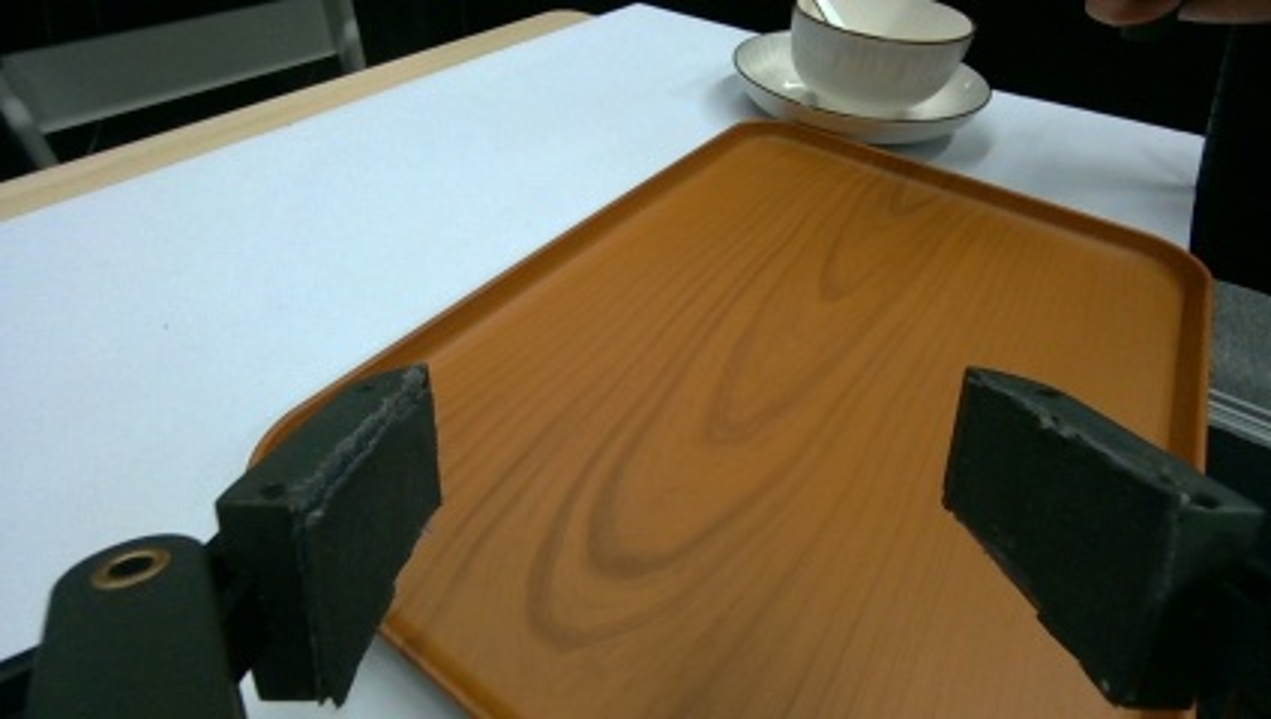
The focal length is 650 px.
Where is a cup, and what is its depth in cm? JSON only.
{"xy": [879, 61], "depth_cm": 39.8}
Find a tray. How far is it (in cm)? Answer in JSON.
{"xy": [693, 558], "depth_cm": 20.2}
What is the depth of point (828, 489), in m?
0.224
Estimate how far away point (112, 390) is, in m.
0.246
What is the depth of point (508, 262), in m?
0.318
